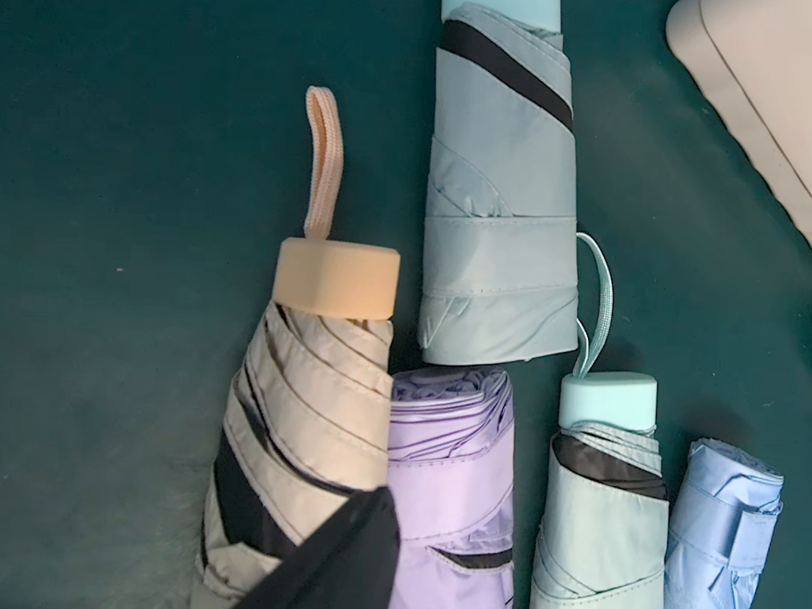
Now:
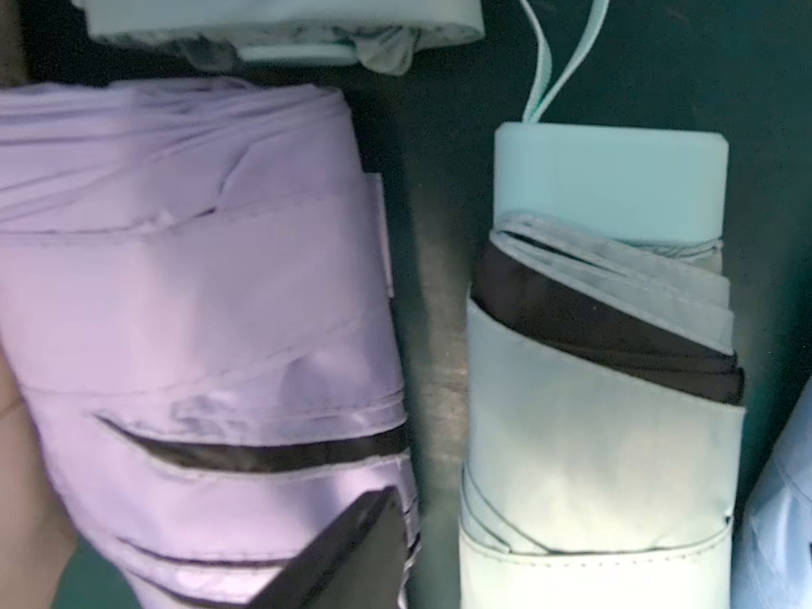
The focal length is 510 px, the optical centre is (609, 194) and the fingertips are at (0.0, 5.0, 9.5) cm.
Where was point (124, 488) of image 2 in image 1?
[435, 586]
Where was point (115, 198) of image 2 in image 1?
[476, 440]
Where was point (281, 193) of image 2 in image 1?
[506, 426]
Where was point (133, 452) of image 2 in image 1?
[446, 564]
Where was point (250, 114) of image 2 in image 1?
[499, 393]
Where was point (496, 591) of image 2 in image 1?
out of view
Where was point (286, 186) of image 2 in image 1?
[507, 423]
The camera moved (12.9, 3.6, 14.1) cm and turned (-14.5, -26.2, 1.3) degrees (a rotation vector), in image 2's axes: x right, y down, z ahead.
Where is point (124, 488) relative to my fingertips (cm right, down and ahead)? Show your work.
Same point in image 1: (435, 586)
Lens distortion: small
With the camera's turn undone = (435, 586) rotated by (14.5, 26.2, -1.3) degrees = (689, 401)
Shift in x = 689 - 124 = 565 px
Pixels from centre = 689 - 609 = 80 px
Depth = (focal length * move right - pixels from centre * move ahead) / shift = (510 * 12.9 - 80 * 14.1) / 565 = (6579 - 1128) / 565 = 5451 / 565 = 9.6 cm
Right of the camera ≈ -9.2 cm
Down from the camera ≈ 5.2 cm
From the fingertips = (right, down, depth) - fingertips = (-9.2, 5.2, 9.6) - (0.0, 5.0, 9.5) = (-9.2, 0.2, 0.1) cm
Is that point where the fingertips would close? no
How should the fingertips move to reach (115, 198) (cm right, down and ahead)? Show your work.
Same point in image 1: (476, 440)
Lens distortion: small
With the camera's turn undone = (476, 440) rotated by (14.5, 26.2, -1.3) degrees = (720, 292)
Shift in x = 720 - 115 = 605 px
Pixels from centre = 720 - 609 = 111 px
Depth = (focal length * move right - pixels from centre * move ahead) / shift = (510 * 12.9 - 111 * 14.1) / 605 = (6579 - 1565.1) / 605 = 5013.9 / 605 = 8.3 cm
Right of the camera = (x - centre x) * depth / focal length = (115 - 609) * 8.3 / 510 = -8.0 cm
Down from the camera = (y - centre y) * depth / focal length = (198 - 194) * 8.3 / 510 = 0.1 cm
From the fingertips = (right, down, depth) - fingertips = (-8.0, 0.1, 8.3) - (0.0, 5.0, 9.5) = (-8.0, -4.9, -1.2) cm
Is that point where the fingertips would close? no
